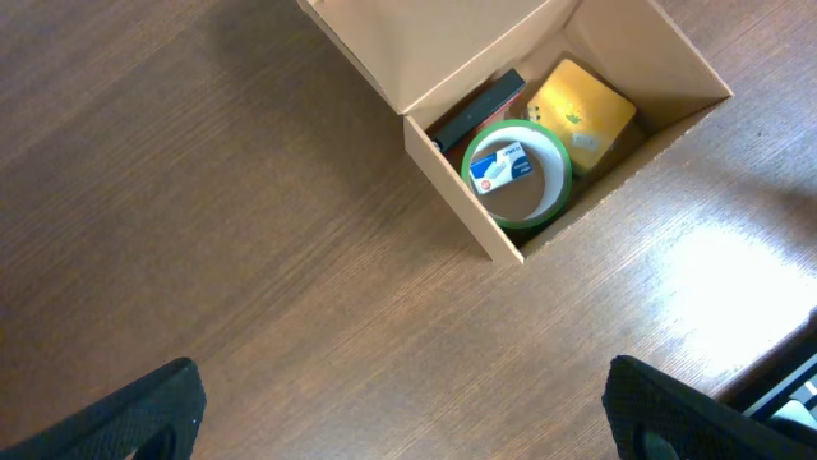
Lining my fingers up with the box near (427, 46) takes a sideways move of 0.012 m right.
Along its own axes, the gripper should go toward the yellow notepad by 0.149 m right and 0.009 m up.
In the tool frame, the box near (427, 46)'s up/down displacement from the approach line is 0.060 m up.
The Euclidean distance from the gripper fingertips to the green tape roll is 0.295 m.
